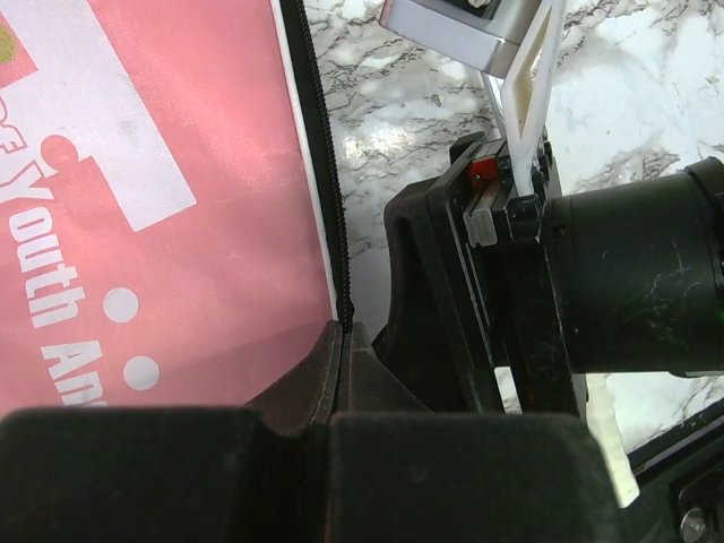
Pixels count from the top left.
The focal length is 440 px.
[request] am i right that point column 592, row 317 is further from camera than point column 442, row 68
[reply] nope
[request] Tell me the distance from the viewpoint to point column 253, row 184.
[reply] ~191 mm
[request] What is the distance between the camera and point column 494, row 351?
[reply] ~120 mm
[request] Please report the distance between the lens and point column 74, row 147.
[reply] ~178 mm
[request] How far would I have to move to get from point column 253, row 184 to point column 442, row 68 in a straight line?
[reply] ~130 mm
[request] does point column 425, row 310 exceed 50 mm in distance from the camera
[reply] yep
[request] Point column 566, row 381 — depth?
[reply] ~116 mm
